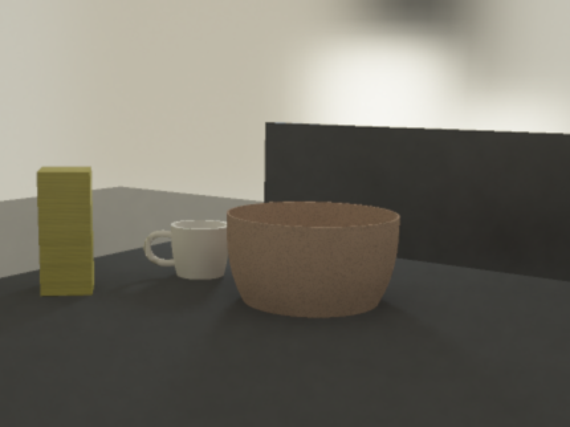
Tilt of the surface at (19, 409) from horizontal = 0 degrees
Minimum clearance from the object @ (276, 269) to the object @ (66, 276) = 177 millimeters
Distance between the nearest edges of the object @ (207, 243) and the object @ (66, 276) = 78 millimeters
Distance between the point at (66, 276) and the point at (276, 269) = 290 millimeters
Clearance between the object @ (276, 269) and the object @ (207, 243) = 54 millimeters
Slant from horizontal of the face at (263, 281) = 76 degrees
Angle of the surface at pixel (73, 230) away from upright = 0 degrees
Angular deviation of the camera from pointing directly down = 82 degrees
